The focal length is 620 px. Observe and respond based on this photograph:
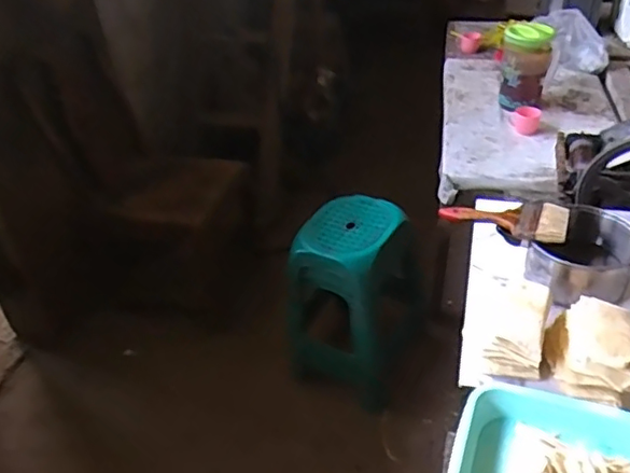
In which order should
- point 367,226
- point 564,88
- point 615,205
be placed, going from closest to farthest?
1. point 615,205
2. point 367,226
3. point 564,88

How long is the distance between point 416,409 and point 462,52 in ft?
4.928

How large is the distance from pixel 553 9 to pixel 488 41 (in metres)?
0.332

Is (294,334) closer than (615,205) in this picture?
No

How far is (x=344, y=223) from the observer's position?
1811 mm

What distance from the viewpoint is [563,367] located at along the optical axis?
0.840m

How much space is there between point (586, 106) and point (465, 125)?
0.448 meters

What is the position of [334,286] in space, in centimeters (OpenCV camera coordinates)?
(5.6, 14.2, 179.1)

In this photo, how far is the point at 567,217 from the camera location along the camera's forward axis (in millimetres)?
1002

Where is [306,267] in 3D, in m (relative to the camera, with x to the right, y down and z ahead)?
(-0.024, 0.090, 1.799)

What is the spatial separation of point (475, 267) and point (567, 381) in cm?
31.0

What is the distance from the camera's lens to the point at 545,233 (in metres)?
0.971

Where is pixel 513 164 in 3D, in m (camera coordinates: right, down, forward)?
(0.587, -0.214, 1.839)

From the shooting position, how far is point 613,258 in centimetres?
101.6

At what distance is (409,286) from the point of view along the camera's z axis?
1980mm

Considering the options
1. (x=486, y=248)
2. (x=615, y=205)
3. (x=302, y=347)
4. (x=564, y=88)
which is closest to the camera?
(x=486, y=248)

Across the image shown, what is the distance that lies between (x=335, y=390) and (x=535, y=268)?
107.7cm

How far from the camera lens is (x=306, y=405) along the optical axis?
1.942 metres

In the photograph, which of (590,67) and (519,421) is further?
(590,67)

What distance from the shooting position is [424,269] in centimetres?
198.6

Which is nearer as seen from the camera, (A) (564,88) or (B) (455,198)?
(B) (455,198)

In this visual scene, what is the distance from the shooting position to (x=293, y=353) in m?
2.021

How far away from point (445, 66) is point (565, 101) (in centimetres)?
55.0
